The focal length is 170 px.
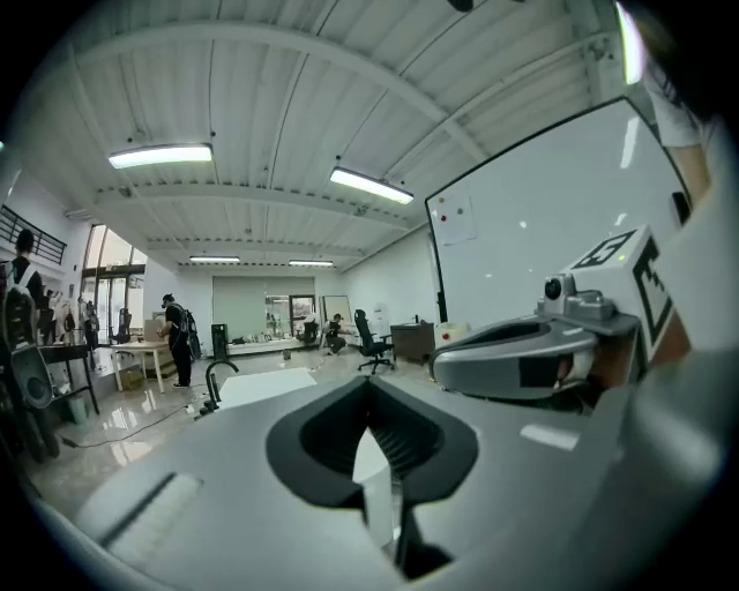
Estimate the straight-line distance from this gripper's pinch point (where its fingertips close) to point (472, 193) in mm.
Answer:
925

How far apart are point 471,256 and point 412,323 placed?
9.357 ft

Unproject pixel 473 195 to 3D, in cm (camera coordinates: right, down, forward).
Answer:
(48.8, -47.6, 68.2)

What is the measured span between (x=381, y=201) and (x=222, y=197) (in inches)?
90.86

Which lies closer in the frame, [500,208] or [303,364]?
[500,208]

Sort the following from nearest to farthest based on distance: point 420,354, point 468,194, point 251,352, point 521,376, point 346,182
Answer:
point 521,376 < point 468,194 < point 346,182 < point 420,354 < point 251,352

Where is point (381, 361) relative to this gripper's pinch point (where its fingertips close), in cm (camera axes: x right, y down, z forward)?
(20.5, 114.2, 296.2)

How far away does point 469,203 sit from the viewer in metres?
0.709

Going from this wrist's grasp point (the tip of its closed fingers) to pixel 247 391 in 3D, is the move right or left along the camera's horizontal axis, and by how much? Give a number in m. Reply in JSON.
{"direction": "left", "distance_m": 0.902}

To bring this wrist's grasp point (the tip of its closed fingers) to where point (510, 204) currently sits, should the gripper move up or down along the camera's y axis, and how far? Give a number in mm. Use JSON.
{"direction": "up", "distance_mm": 431}

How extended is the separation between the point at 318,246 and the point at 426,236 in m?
2.566

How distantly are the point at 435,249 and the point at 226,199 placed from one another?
8.323ft

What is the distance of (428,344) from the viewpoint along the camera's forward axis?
3067 mm

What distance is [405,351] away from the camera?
127.07 inches

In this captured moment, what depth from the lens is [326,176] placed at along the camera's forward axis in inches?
77.08

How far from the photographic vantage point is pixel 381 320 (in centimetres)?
423.7

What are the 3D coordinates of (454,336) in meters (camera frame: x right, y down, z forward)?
(0.377, 0.178, 0.725)

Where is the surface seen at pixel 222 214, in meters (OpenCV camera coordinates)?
(-2.452, -1.377, 2.226)

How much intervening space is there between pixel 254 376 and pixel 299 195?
7.627ft

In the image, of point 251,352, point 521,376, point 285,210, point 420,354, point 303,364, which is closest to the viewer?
point 521,376

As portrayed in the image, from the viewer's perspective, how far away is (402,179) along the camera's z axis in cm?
215.4

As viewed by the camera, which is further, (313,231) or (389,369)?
(313,231)

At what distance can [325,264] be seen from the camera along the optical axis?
14.878 feet

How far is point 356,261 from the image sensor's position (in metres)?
5.076

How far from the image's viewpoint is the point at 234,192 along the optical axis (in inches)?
67.43

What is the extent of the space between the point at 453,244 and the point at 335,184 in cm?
204.3

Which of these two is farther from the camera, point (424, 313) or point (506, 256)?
point (424, 313)
